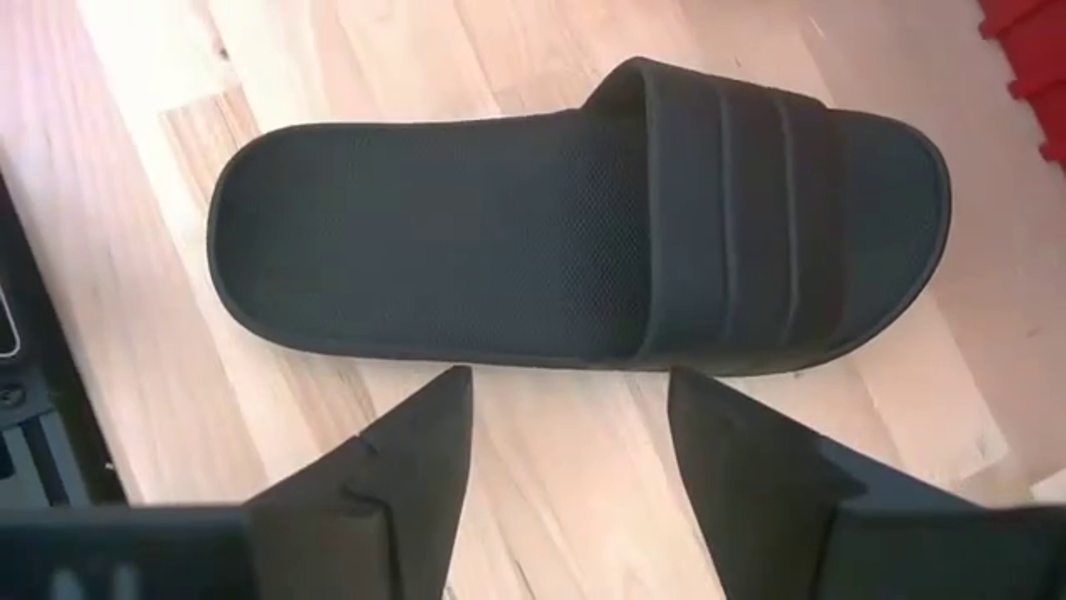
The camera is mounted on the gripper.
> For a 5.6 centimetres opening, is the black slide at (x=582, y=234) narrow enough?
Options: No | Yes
No
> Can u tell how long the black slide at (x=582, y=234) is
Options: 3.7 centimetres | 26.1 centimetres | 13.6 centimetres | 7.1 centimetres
26.1 centimetres
